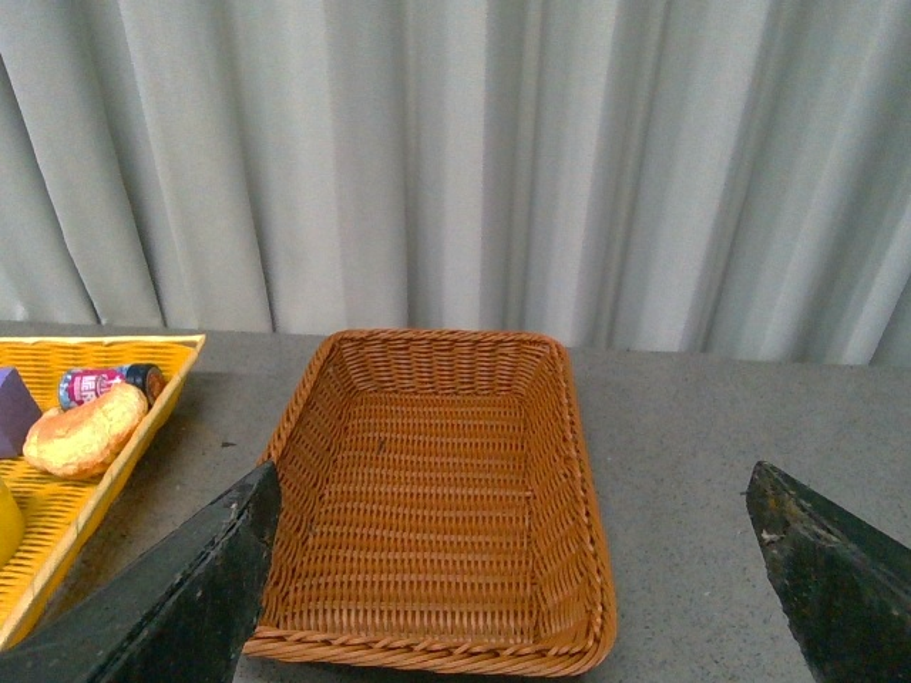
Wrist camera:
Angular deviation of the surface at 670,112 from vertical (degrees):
3
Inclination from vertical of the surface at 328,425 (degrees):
28
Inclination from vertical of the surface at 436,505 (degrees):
89
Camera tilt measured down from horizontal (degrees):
29
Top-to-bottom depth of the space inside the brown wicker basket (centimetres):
5.4
